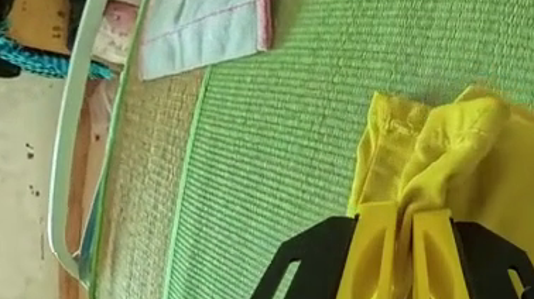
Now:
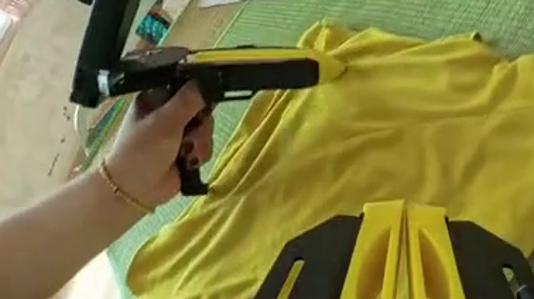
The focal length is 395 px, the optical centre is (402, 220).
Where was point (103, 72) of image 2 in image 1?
moved
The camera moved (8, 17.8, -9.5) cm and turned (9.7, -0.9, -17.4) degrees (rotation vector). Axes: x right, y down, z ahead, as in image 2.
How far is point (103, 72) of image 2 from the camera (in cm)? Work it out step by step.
Same point in image 1: it moved, so can't triangulate
Depth by eye ≈ 23.1 cm
